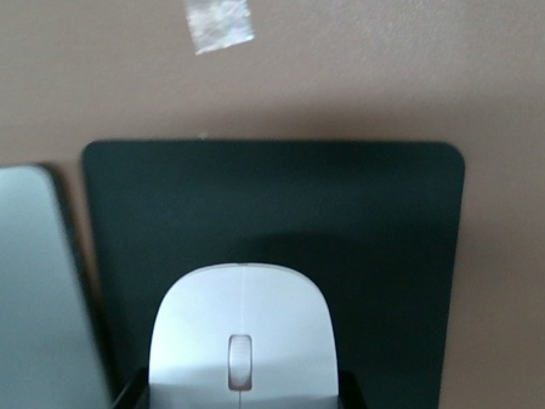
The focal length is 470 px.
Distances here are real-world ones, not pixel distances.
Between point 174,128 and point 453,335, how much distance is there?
15.0 cm

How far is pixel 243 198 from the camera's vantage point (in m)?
0.198

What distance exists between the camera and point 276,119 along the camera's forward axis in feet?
0.618

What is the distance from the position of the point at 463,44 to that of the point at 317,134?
0.062 metres

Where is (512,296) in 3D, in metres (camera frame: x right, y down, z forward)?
(0.102, 0.039, 0.197)

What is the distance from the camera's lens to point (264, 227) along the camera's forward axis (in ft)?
0.657

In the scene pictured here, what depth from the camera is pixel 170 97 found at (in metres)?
0.191

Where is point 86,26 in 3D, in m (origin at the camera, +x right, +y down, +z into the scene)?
(-0.073, -0.071, 0.187)

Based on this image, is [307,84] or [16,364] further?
[16,364]

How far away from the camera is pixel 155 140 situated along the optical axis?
0.196 metres

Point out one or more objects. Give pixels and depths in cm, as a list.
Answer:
- mouse (242,373): 13.7 cm

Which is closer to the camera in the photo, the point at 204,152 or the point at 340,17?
the point at 340,17

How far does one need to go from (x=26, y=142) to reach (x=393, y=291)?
172mm

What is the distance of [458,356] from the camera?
0.207 m

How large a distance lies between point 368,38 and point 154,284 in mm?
139

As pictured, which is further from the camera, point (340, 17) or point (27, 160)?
point (27, 160)

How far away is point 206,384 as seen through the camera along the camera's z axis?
0.137 metres

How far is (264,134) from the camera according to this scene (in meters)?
0.190
